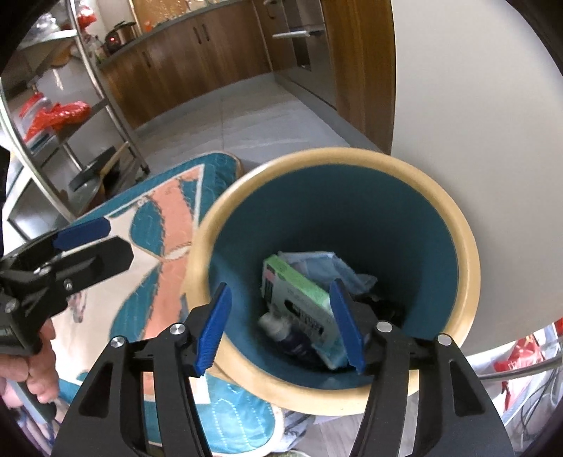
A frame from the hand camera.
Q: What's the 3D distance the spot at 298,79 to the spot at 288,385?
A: 113.3cm
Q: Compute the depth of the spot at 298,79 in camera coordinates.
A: 86.0cm
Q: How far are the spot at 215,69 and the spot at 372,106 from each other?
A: 133.8cm
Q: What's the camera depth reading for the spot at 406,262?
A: 24.5cm
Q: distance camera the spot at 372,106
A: 42.7cm
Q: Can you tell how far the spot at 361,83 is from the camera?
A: 41.8cm
